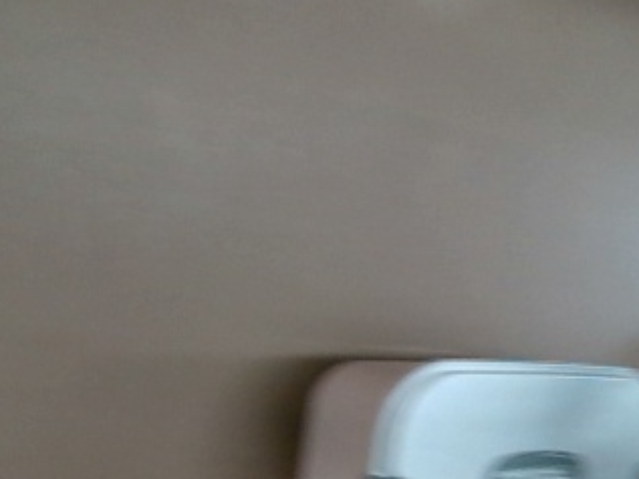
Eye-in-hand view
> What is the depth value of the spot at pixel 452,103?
77.9 cm
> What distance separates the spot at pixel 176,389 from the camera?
64.3 cm
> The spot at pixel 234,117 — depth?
65.4 cm
